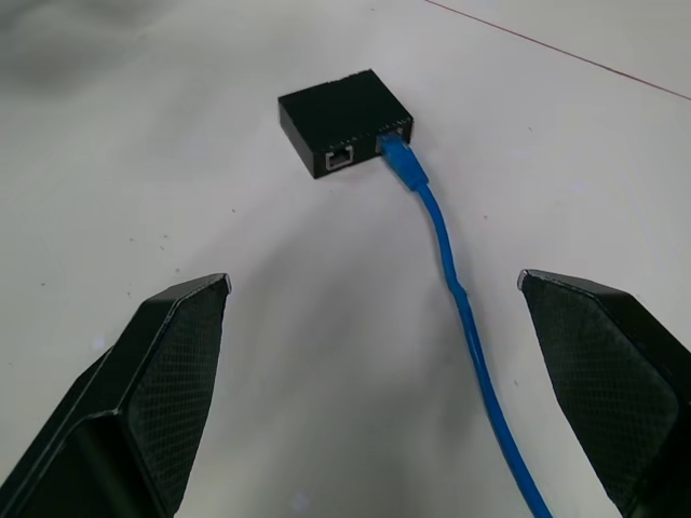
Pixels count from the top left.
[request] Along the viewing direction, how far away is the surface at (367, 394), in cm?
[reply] 15.2 cm
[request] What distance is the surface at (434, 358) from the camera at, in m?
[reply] 0.158 m
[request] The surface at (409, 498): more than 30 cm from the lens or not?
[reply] no
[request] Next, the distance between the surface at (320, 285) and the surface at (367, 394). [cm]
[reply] 4.7 cm
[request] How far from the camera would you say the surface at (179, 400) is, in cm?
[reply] 7.1 cm
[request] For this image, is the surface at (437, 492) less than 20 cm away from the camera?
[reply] yes
